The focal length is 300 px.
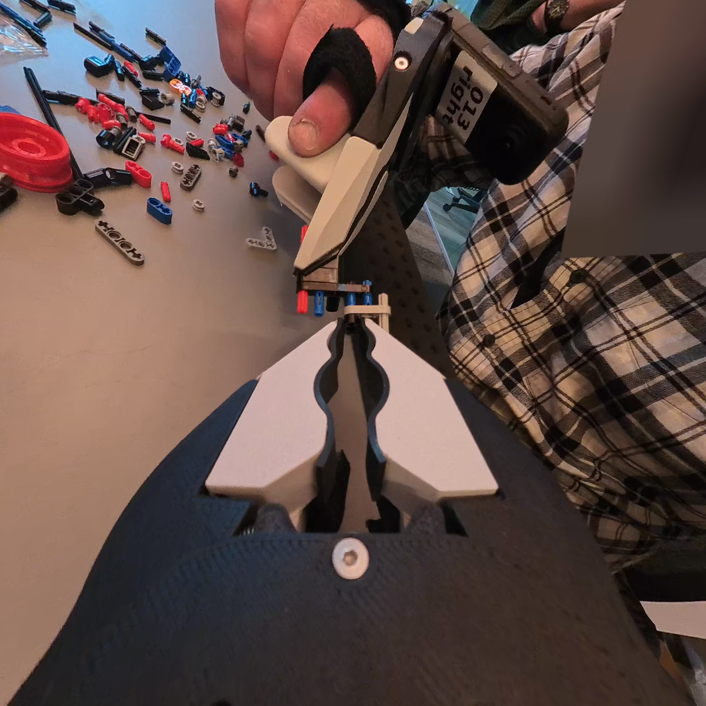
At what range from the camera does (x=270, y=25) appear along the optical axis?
0.147 m

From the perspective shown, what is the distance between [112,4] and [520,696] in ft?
1.587

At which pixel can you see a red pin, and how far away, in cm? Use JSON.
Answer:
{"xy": [302, 302], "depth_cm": 14.4}

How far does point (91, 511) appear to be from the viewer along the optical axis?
114mm

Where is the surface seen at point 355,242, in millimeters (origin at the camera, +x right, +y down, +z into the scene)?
(2, -101, 271)

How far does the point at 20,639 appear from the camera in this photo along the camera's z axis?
0.093 meters

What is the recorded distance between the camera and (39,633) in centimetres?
9.5

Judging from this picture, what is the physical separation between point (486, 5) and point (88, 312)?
1211 millimetres

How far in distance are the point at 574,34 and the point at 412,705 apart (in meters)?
0.442

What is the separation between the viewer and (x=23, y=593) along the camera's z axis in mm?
97

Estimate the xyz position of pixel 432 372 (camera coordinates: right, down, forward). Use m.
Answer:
(0.026, 0.006, 0.098)

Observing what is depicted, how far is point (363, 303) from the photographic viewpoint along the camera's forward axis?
0.149 m

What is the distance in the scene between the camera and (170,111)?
0.800 feet

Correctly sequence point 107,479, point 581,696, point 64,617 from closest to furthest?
point 581,696 → point 64,617 → point 107,479

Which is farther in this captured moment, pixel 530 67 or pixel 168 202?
pixel 530 67

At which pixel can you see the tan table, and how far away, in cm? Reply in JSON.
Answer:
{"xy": [114, 363], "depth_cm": 14.1}

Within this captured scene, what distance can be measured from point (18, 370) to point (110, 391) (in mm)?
31

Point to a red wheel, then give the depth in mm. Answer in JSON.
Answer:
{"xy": [31, 152], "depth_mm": 155}

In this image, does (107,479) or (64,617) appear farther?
(107,479)

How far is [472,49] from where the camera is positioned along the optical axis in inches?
6.91

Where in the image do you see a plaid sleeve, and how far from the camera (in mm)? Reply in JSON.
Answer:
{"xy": [573, 381], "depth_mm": 237}
